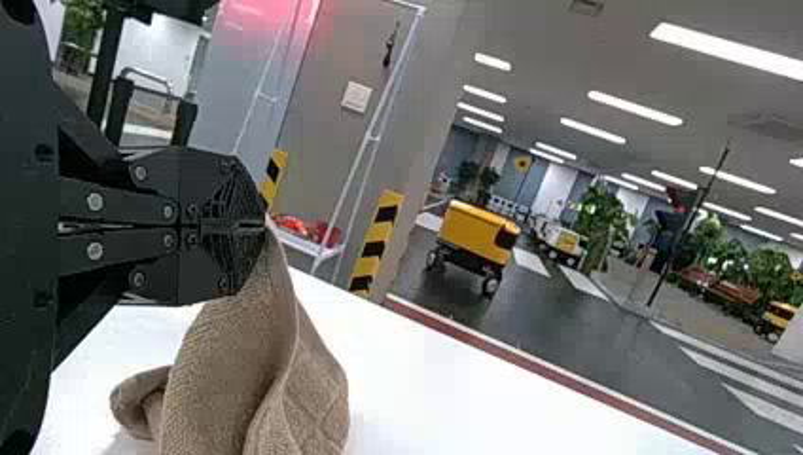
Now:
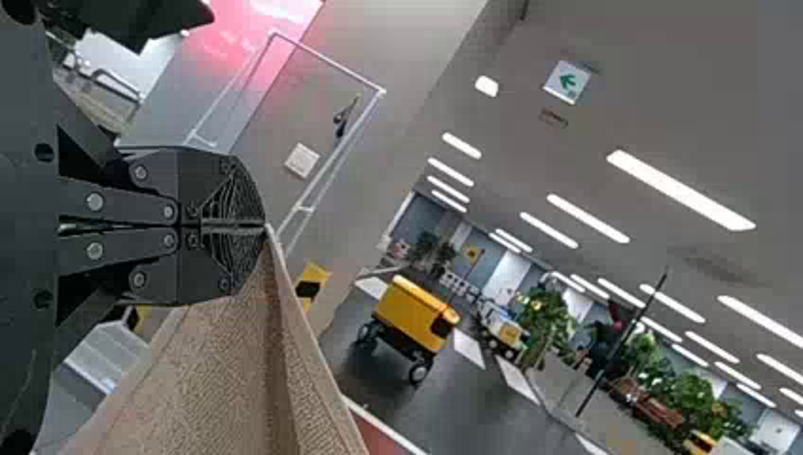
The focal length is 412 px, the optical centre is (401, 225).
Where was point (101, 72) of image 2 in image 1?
[128, 70]
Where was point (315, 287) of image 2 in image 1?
[393, 210]
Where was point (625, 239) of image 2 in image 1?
[678, 121]
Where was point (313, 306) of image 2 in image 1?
[394, 230]
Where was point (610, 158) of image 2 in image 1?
[654, 33]
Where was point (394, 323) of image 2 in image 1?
[460, 244]
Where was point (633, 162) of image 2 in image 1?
[681, 32]
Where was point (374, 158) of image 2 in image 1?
[424, 78]
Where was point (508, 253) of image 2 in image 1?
[552, 165]
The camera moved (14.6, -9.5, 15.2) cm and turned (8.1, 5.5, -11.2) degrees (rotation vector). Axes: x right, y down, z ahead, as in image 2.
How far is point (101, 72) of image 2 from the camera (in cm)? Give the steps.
In image 1: (128, 70)
Lens distortion: small
Corrected for the turn = (128, 70) rotated by (-8.1, -5.5, 11.2) degrees = (115, 72)
Disparity in x = 115 - 101 = 14 px
Pixels from centre = 115 - 401 = -286 px
Depth = (focal length * move right - pixels from centre * move ahead) / disparity = (412 * 14.6 - (-286) * 15.2) / 14 = (6015.2 - (-4347.2)) / 14 = 10362.4 / 14 = 740.2 cm
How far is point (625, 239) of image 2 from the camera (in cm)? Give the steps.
In image 1: (678, 121)
Lens distortion: small
Corrected for the turn = (678, 121) rotated by (-8.1, -5.5, 11.2) degrees = (628, 233)
Disparity in y = 233 - 239 = -6 px, too small to triangulate
Depth ~ 573.8 cm
